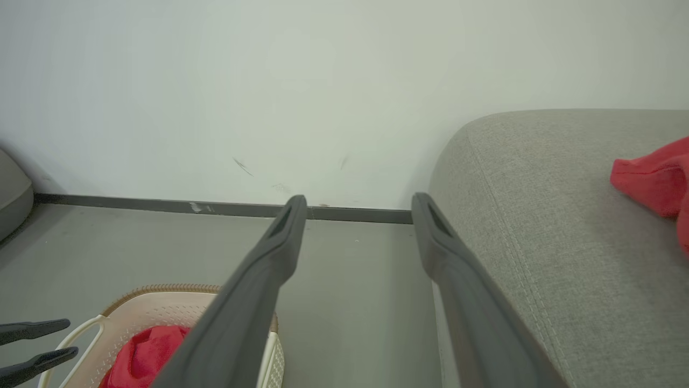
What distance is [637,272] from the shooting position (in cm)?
16.3

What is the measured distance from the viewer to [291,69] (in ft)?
1.550

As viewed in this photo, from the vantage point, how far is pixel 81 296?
1.951 feet

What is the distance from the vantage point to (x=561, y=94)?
16.30 inches

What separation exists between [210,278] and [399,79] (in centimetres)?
57.6

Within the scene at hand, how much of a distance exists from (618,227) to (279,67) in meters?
0.493

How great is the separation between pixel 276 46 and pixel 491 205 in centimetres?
41.5

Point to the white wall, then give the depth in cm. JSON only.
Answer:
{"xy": [269, 81], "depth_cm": 49.3}

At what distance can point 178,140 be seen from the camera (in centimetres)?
62.6

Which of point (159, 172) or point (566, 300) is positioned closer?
point (566, 300)

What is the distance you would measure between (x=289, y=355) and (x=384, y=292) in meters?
0.214

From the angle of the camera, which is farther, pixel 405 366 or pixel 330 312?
pixel 330 312

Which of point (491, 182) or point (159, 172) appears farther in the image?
point (159, 172)

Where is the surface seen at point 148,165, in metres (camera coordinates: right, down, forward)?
(-0.518, -0.071, 0.695)

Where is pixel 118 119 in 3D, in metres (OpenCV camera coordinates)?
(-0.533, -0.173, 0.613)

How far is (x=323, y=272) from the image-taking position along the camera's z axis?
1.964 ft

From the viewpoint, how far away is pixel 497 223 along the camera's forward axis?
0.244 m

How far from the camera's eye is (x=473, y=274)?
69 millimetres
